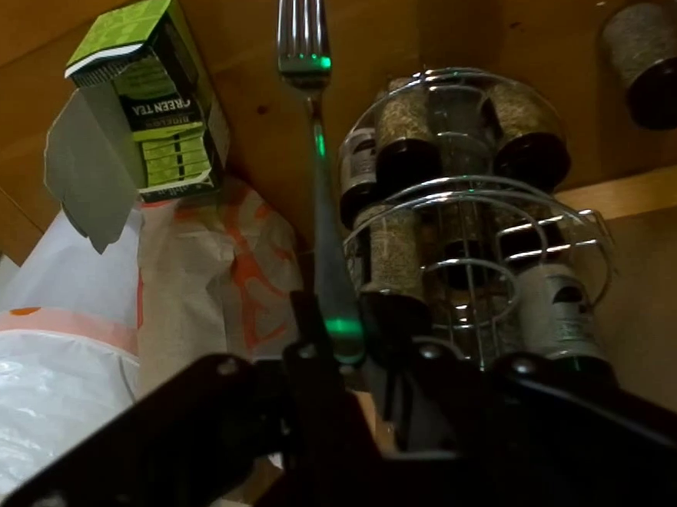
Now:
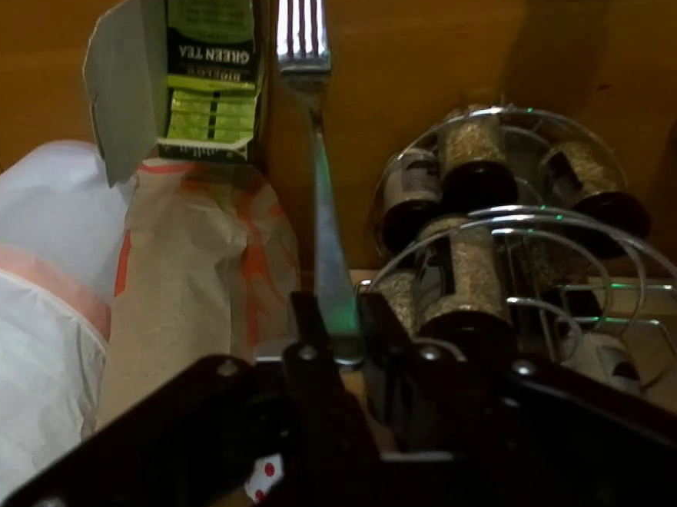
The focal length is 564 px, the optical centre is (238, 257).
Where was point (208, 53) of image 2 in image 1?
[156, 107]
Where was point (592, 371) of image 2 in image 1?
[539, 300]
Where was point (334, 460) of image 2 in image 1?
on the gripper
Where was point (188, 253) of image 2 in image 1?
[183, 281]
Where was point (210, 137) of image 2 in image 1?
[181, 174]
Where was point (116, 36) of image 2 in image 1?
[68, 137]
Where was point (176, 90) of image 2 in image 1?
[143, 142]
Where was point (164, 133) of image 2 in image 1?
[143, 182]
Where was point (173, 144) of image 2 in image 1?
[151, 190]
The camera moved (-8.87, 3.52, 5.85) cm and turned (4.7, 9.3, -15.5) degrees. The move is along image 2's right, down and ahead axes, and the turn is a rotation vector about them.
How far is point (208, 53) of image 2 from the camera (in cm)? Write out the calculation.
Match in image 1: (156, 107)
Lens distortion: small
Without the rotation = (156, 107) rotated by (-4.7, -9.3, 15.5) degrees = (101, 122)
Shift in x = 101 - 208 = -107 px
Pixels from centre = 101 - 238 = -137 px
Depth = (focal length × move right - pixels from centre × move ahead) / shift = (564 × (-8.87) - (-137) × 5.85) / (-107) = (-5002.68 - (-801.45)) / (-107) = -4201.23 / (-107) = 39.3 cm
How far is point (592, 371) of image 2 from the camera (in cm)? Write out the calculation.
Match in image 1: (539, 300)
Lens distortion: small
Without the rotation = (539, 300) rotated by (-4.7, -9.3, 15.5) degrees = (408, 405)
Shift in x = 408 - 592 = -184 px
Pixels from centre = 408 - 238 = 170 px
Depth = (focal length × move right - pixels from centre × move ahead) / shift = (564 × (-8.87) - 170 × 5.85) / (-184) = (-5002.68 - 994.5) / (-184) = -5997.18 / (-184) = 32.6 cm
